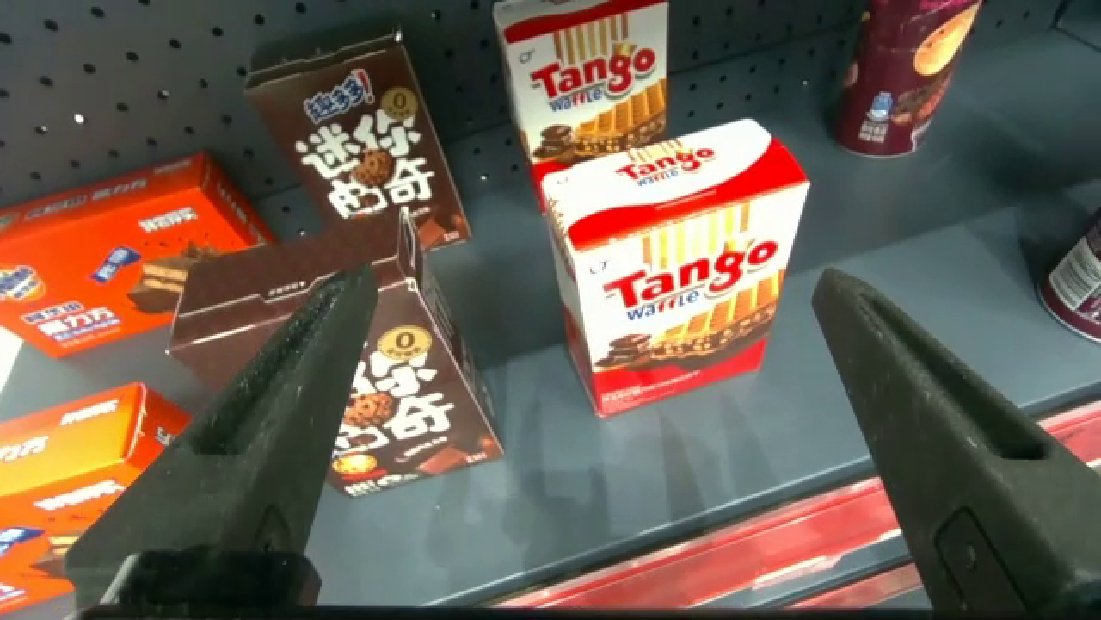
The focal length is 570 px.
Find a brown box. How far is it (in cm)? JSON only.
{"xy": [331, 86], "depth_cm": 31.5}
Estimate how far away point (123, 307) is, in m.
0.40
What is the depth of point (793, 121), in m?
0.46
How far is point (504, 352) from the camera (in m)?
0.36
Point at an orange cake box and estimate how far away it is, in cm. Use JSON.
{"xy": [105, 241], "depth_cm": 35.7}
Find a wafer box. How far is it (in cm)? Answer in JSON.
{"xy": [675, 214], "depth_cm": 21.4}
